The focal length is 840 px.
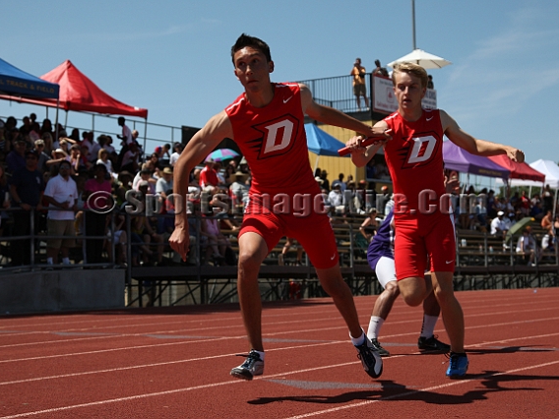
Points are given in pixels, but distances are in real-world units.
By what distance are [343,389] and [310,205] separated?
1203 mm

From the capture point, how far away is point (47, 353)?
772 centimetres

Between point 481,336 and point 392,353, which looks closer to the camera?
point 392,353

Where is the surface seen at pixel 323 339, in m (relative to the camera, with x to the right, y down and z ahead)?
(0.45, 1.35, 8.74)

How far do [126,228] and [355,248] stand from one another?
7.46 metres

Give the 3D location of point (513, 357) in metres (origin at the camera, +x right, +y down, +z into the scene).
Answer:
(1.93, 1.23, 6.96)

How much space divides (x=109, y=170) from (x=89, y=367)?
11.9 meters

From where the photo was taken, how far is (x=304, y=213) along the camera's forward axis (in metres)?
5.51

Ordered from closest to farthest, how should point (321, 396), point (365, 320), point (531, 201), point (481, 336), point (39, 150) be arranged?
1. point (321, 396)
2. point (481, 336)
3. point (365, 320)
4. point (39, 150)
5. point (531, 201)

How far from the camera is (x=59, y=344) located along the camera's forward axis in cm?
853

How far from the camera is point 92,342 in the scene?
8.72 m

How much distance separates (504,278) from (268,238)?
2386cm

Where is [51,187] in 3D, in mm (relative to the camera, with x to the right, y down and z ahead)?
(-3837, -373, 14243)

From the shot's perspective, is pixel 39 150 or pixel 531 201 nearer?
pixel 39 150

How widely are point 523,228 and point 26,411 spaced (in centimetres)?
2606

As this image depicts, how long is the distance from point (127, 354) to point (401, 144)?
125 inches

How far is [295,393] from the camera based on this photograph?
17.0 feet

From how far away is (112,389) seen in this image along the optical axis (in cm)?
546

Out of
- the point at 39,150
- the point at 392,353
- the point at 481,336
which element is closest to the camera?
the point at 392,353

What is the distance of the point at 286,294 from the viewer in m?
20.9

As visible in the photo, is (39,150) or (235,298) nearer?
(39,150)

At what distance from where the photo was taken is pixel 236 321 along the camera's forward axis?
11708 millimetres

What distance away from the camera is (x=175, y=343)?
8.50 meters
